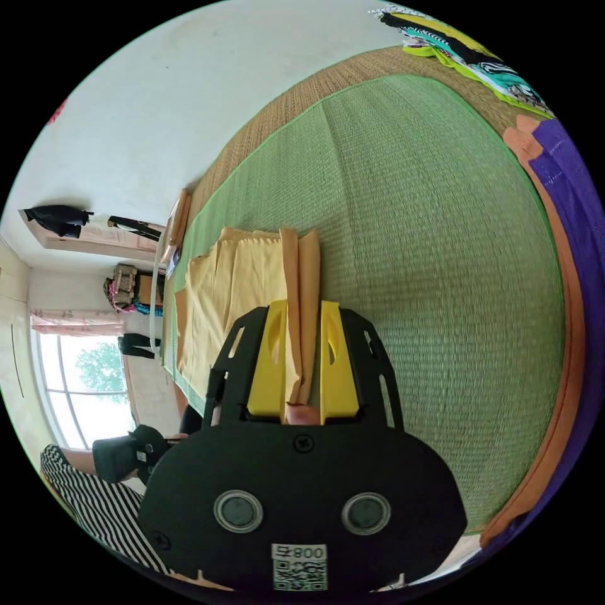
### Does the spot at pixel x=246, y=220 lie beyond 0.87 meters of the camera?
no

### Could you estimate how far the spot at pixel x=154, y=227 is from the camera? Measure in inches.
43.6

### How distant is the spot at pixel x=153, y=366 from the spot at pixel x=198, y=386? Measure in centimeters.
351.0

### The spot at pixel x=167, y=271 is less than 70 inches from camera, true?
yes

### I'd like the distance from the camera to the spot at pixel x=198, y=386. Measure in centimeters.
49.9

